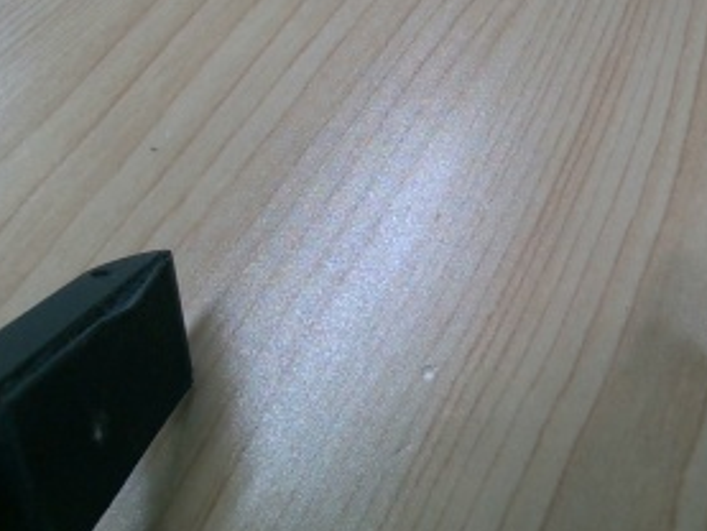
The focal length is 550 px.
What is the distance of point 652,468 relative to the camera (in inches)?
3.31

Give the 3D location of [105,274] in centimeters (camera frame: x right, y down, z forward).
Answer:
(-3.3, 0.1, 7.9)

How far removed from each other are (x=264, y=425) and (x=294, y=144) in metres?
0.056

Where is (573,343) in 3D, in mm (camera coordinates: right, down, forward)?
(39, 14, 94)

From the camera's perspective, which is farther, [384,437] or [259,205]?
[259,205]

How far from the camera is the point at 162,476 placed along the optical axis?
0.092m

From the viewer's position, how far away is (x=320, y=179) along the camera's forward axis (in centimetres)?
11.2

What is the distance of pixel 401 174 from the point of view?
0.111 meters

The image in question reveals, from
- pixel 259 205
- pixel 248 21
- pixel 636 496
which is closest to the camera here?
pixel 636 496

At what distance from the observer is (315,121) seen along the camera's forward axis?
4.64 inches

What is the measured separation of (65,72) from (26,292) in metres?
0.051

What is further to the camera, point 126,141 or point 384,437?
point 126,141

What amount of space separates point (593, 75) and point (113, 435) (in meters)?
0.113

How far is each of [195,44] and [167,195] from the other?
0.039 meters

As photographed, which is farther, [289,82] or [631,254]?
[289,82]

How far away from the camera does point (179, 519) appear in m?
0.089

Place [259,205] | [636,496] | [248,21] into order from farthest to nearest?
1. [248,21]
2. [259,205]
3. [636,496]

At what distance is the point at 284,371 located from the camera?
0.318ft

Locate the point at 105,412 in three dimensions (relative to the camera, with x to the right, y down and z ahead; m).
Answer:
(-0.030, 0.018, 0.070)

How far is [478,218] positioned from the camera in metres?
0.105

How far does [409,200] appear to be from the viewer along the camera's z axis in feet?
0.355

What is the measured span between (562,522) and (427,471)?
0.023 metres
